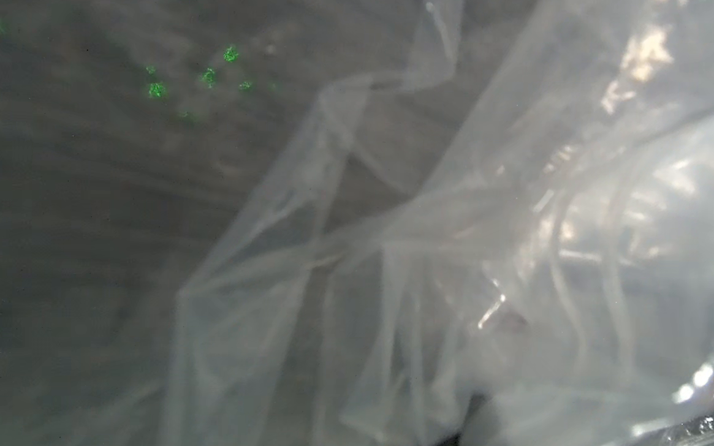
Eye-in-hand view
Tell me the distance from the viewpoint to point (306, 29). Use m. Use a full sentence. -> Point (306, 29) lies at roughly 0.056 m from the camera.
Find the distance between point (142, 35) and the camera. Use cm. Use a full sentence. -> Looking through the camera, point (142, 35) is about 5.2 cm away.
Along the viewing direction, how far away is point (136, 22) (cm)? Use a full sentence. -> Looking through the camera, point (136, 22) is about 5.2 cm away.
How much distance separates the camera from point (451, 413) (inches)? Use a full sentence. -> The depth of point (451, 413) is 3.3 in.
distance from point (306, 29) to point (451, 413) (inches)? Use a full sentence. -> The straight-line distance between point (306, 29) and point (451, 413) is 2.8 in.
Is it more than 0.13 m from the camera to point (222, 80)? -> No
